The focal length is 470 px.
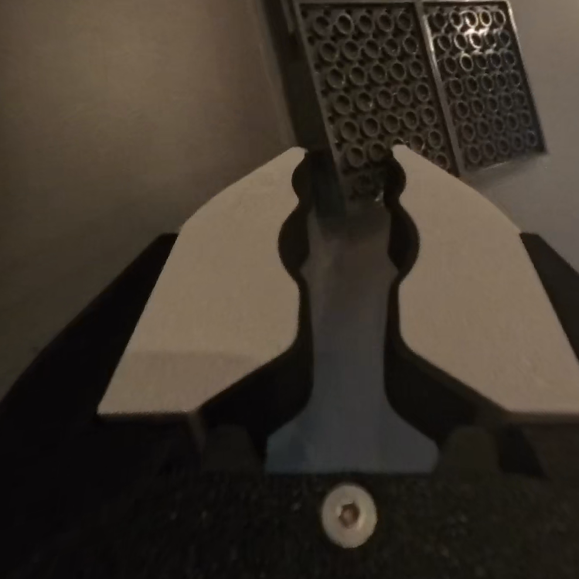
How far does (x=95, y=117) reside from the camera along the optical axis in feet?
0.436

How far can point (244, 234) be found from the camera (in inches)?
3.76

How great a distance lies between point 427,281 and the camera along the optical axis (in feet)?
0.271

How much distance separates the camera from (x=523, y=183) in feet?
0.563

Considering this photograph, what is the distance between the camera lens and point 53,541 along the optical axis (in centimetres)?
5.8

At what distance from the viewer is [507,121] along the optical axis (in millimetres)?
159
